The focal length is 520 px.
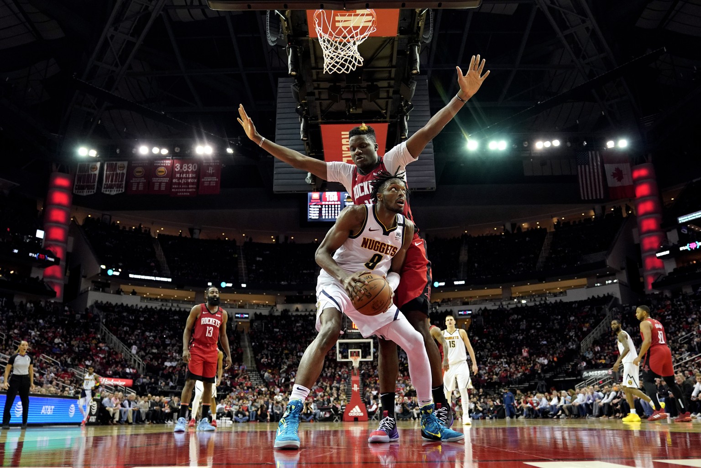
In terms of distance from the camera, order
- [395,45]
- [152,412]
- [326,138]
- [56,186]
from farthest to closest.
[56,186], [152,412], [326,138], [395,45]

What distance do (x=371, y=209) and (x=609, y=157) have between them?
24.4 meters

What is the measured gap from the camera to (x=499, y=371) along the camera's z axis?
997 inches

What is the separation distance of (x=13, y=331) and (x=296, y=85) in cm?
1901

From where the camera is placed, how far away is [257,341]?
1247 inches

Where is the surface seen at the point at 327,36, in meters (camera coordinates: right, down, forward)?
(-0.36, -3.05, 8.05)

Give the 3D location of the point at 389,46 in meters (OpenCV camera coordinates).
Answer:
(0.68, -3.24, 9.00)

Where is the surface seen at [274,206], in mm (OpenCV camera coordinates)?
(-5129, -1864, 35094)

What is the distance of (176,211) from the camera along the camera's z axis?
35.5m

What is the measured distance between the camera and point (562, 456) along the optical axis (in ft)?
8.23

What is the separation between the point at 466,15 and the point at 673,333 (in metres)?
15.6

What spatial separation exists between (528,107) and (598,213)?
13.4 metres

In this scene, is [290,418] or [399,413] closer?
[290,418]

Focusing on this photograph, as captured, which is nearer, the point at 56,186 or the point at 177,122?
the point at 177,122

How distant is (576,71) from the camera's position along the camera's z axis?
23.0 meters

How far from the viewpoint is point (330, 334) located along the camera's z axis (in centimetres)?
331

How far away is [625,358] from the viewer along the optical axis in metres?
9.04

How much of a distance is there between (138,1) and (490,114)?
17.6 meters

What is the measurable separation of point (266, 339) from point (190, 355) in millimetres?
25082

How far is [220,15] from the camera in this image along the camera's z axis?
20.7m

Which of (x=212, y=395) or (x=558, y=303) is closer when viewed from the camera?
(x=212, y=395)

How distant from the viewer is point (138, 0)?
57.3 feet

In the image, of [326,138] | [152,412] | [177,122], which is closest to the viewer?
[326,138]
